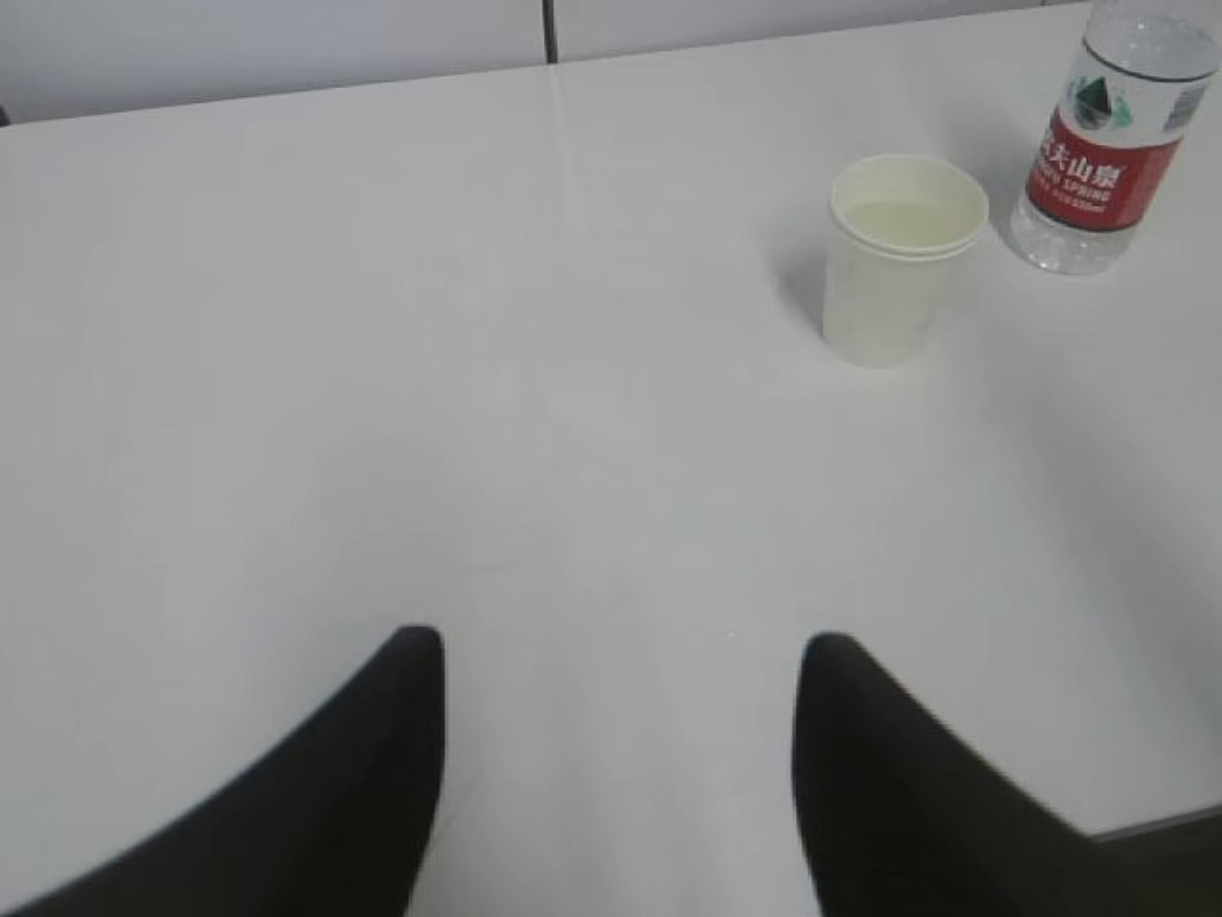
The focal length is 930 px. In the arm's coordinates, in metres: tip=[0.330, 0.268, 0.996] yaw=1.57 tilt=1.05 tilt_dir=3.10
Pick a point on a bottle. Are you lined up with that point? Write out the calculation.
Bottle: pixel (1114, 144)
Going straight down, the gripper lands: below the image
Gap right in the image ≈ 0.245 m
Gap up in the image ≈ 0.348 m
Image right, in the arm's axes = (cos(yaw), sin(yaw)) = (cos(1.57), sin(1.57)) = (0.001, 1.000)
Image up, in the arm's axes = (-sin(yaw), cos(yaw)) = (-1.000, 0.001)
Move = gap right × image right + gap up × image up = 0.245 × (0.001, 1.000) + 0.348 × (-1.000, 0.001) = (-0.348, 0.245) m
Goal = tip + move = (0.330, 0.268) + (-0.348, 0.245) = (-0.018, 0.513) m
Distance to move = √((-0.348)² + 0.245²) = 0.426 m
Lined up (within 0.02 m)? 0.426 ≥ 0.02, so no
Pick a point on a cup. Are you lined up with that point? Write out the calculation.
Cup: pixel (898, 258)
Going straight down, the gripper lands: below the image
Gap right in the image ≈ 0.128 m
Gap up in the image ≈ 0.266 m
Image right, in the arm's axes = (cos(yaw), sin(yaw)) = (cos(1.57), sin(1.57)) = (0.001, 1.000)
Image up, in the arm's axes = (-sin(yaw), cos(yaw)) = (-1.000, 0.001)
Move = gap right × image right + gap up × image up = 0.128 × (0.001, 1.000) + 0.266 × (-1.000, 0.001) = (-0.266, 0.128) m
Goal = tip + move = (0.330, 0.268) + (-0.266, 0.128) = (0.064, 0.396) m
Distance to move = √((-0.266)² + 0.128²) = 0.295 m
Lined up (within 0.02 m)? 0.295 ≥ 0.02, so no
